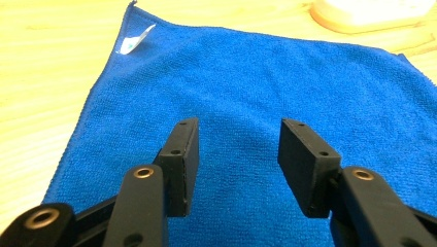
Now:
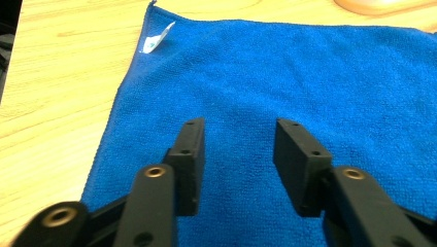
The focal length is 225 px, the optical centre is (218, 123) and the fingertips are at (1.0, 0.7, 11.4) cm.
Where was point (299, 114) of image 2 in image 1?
[275, 124]
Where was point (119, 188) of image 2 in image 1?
[84, 196]
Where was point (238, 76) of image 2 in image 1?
[217, 83]
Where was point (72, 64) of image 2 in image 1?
[41, 60]
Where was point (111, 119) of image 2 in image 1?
[81, 122]
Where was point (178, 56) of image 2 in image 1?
[157, 59]
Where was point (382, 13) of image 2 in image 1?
[355, 32]
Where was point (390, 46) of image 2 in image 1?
[360, 64]
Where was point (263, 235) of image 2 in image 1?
[234, 245]
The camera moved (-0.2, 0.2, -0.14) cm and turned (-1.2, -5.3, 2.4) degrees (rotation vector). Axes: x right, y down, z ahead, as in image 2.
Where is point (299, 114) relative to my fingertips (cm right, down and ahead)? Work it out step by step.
In image 1: (275, 124)
Lens distortion: small
Corrected for the turn = (275, 124) rotated by (1.2, 5.3, -2.4) degrees = (298, 116)
Shift in y = 116 - 114 = 2 px, too small to triangulate
Estimated depth ~ 16.3 cm
Right of the camera = (x - centre x) * depth / focal length = (299 - 218) * 16.3 / 225 = 5.9 cm
Down from the camera = (y - centre y) * depth / focal length = (114 - 123) * 16.3 / 225 = -0.7 cm
Offset = (right, down, depth) - fingertips = (5.9, -0.7, 16.3) - (1.0, 0.7, 11.4) = (4.9, -1.4, 4.9) cm
Between the fingers? no
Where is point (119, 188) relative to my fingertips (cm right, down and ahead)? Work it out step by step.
In image 1: (84, 196)
Lens distortion: small
Corrected for the turn = (84, 196) rotated by (1.2, 5.3, -2.4) degrees = (114, 192)
Shift in x = 114 - 119 = -5 px, too small to triangulate
Estimated depth ~ 12.6 cm
Right of the camera = (x - centre x) * depth / focal length = (119 - 218) * 12.6 / 225 = -5.5 cm
Down from the camera = (y - centre y) * depth / focal length = (188 - 123) * 12.6 / 225 = 3.6 cm
Offset = (right, down, depth) - fingertips = (-5.5, 3.6, 12.6) - (1.0, 0.7, 11.4) = (-6.5, 2.9, 1.2) cm
Between the fingers? no
